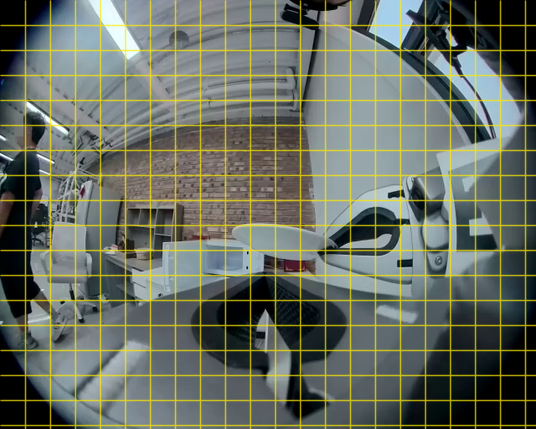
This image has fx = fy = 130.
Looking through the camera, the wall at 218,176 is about one hundred twenty-eight centimetres away.
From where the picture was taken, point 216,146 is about one hundred thirty-five centimetres away.
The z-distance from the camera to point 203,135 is one hundred forty centimetres.
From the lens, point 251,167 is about one hundred twenty-nine centimetres away.
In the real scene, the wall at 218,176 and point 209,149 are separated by forty-two centimetres, point to point.
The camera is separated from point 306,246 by thirteen centimetres.
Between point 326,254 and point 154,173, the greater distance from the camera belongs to point 154,173.
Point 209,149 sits one hundred thirty-five centimetres from the camera.
